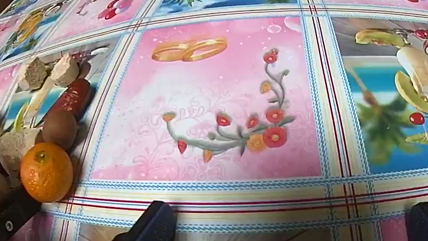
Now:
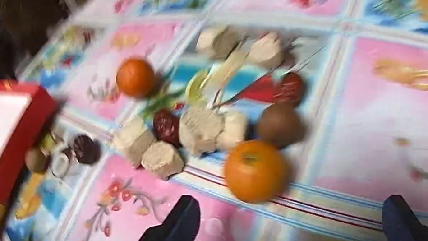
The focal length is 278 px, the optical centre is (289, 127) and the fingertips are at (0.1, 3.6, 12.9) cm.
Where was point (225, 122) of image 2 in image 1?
[24, 138]
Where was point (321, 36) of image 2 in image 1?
[113, 41]
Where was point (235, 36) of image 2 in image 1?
[49, 63]
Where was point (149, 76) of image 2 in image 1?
out of view
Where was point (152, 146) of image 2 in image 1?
out of view
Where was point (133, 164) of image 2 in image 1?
out of view
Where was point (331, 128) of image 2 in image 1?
[106, 122]
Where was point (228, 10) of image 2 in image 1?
[51, 41]
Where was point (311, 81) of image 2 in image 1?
[98, 84]
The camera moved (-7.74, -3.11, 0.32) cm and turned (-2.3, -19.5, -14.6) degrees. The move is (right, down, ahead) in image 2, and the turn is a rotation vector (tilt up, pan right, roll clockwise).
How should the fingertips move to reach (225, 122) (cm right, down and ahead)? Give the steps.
In image 1: (24, 138)
Lens distortion: too large to triangulate
Depth ≈ 15.8 cm
Right of the camera = (x − centre x) × depth / focal length = (225 − 289) × 15.8 / 278 = -3.6 cm
Down from the camera = (y − centre y) × depth / focal length = (122 − 127) × 15.8 / 278 = -0.3 cm
Offset = (right, down, depth) − fingertips = (-3.6, -0.3, 15.8) − (0.1, 3.6, 12.9) = (-3.7, -3.9, 2.9) cm
Between the fingers? no
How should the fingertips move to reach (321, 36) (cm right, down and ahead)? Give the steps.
In image 1: (113, 41)
Lens distortion: too large to triangulate
Depth ≈ 21.5 cm
Right of the camera ≈ 2.5 cm
Down from the camera ≈ -7.3 cm
Offset = (right, down, depth) − fingertips = (2.5, -7.3, 21.5) − (0.1, 3.6, 12.9) = (2.4, -10.9, 8.6) cm
Between the fingers? no
